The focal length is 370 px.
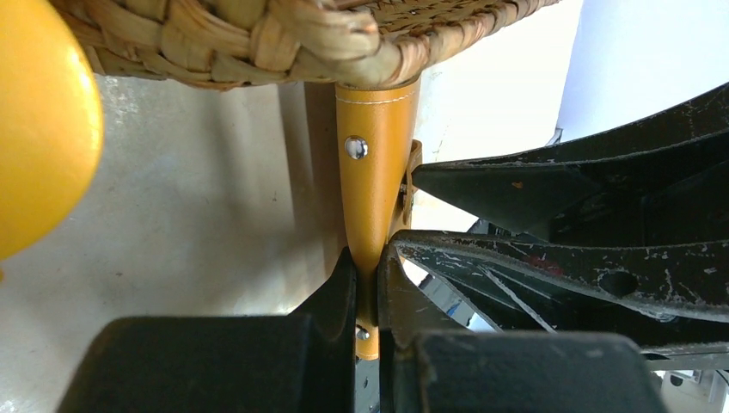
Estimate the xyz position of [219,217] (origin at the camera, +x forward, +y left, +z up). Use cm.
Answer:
(10.6, 4.3, -0.3)

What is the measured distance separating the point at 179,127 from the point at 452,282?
0.382 ft

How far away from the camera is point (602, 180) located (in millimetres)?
134

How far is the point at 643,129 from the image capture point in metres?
0.129

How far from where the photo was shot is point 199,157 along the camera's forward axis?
0.095 m

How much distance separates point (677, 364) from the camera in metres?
0.118

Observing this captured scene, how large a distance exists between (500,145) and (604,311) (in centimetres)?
24.1

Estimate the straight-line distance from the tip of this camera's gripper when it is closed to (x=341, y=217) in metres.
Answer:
0.021

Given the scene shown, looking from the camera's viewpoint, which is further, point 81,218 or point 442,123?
point 442,123

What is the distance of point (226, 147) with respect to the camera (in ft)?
0.333

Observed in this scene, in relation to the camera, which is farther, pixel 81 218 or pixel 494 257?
pixel 494 257

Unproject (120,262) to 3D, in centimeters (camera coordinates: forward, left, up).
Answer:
(8.6, 5.8, -1.3)

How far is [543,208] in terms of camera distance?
0.156 meters

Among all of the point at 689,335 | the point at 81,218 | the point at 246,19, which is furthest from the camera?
the point at 689,335

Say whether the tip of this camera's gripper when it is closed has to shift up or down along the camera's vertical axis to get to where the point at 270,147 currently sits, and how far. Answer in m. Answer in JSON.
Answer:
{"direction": "up", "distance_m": 0.037}

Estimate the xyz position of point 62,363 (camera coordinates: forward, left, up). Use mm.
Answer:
(80, 68, -34)

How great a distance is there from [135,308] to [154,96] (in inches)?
2.03

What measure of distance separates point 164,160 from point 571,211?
147mm

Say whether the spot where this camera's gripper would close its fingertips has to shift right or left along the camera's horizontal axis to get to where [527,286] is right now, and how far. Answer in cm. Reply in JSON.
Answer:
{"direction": "right", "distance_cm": 5.9}

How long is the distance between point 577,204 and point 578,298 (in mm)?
38

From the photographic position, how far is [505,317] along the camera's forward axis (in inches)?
6.10

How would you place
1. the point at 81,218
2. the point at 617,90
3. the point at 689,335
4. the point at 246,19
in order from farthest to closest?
the point at 617,90 → the point at 689,335 → the point at 81,218 → the point at 246,19

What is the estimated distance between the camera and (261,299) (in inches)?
5.07

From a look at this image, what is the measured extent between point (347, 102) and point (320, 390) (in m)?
0.069

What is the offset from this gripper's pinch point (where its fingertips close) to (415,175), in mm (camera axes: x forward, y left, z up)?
(14, -20, 33)

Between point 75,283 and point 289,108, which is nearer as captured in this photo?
point 75,283

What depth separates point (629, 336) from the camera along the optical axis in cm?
11.8
